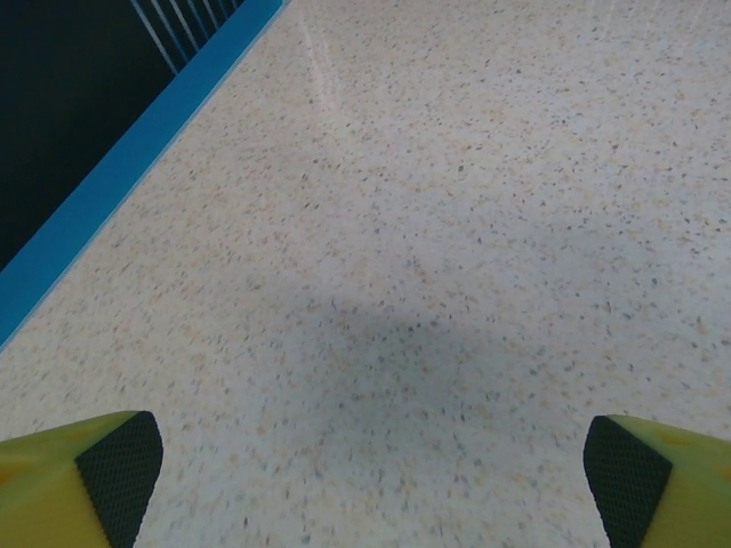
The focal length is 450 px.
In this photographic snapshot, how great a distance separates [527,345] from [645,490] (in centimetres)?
14.8

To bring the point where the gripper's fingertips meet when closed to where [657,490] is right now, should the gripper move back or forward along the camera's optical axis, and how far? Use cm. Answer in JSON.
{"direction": "back", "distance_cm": 2.1}

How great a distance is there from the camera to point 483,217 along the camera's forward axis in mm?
264

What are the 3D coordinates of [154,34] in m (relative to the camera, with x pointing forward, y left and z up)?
(0.388, 0.186, 0.210)

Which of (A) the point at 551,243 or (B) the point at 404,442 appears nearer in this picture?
(B) the point at 404,442

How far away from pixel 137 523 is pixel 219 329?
17.0 centimetres

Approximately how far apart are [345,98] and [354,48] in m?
0.068

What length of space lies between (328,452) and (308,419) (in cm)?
1.9

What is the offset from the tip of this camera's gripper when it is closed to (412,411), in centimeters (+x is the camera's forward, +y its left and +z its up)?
(11.8, -2.1, -3.1)

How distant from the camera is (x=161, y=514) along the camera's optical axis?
0.668 feet

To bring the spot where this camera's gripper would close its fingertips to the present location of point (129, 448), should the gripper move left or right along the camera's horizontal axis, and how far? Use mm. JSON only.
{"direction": "left", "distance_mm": 46}

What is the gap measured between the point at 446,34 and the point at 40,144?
329 mm

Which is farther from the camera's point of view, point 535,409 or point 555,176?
point 555,176

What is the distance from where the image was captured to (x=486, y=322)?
228mm

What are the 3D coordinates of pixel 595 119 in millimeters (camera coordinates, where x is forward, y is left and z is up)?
(291, -152, 102)

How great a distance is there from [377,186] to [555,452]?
0.183 metres

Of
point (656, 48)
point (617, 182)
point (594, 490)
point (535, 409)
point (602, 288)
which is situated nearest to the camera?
point (594, 490)

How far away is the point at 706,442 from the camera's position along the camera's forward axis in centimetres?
7.6

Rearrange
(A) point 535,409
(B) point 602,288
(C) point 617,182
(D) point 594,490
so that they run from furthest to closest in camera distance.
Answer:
(C) point 617,182 → (B) point 602,288 → (A) point 535,409 → (D) point 594,490

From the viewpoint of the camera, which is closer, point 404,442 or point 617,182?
point 404,442

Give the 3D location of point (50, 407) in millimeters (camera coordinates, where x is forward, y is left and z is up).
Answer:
(242, 173, -74)

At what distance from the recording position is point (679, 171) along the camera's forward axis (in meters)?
0.259

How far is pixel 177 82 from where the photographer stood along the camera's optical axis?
15.84 inches

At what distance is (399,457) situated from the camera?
0.201 m

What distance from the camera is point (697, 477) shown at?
6.5 centimetres

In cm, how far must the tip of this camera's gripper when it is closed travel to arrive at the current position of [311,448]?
12.8

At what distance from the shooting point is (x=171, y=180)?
0.327 m
